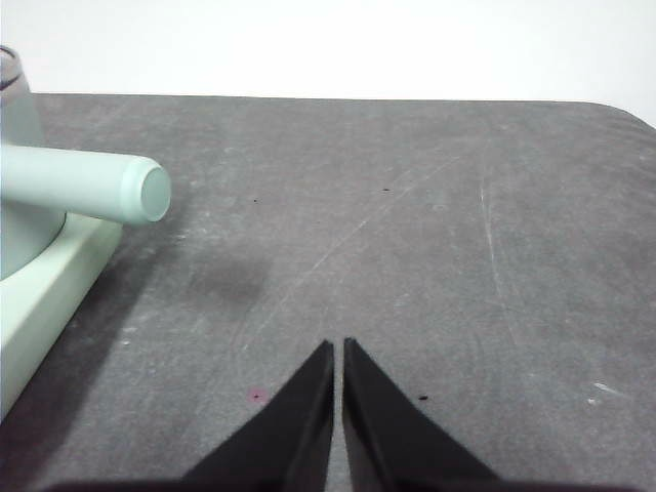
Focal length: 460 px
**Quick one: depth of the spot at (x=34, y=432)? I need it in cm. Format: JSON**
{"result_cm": 23}

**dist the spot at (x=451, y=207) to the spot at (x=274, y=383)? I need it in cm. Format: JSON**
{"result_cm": 25}

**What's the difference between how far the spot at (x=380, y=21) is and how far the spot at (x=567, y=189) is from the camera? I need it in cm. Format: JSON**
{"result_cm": 17}

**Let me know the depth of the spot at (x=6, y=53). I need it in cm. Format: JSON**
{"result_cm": 26}

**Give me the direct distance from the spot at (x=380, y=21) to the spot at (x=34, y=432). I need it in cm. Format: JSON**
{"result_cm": 61}

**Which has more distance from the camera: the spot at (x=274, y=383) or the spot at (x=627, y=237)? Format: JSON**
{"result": "spot at (x=627, y=237)"}

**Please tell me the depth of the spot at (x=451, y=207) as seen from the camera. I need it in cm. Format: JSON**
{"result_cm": 43}

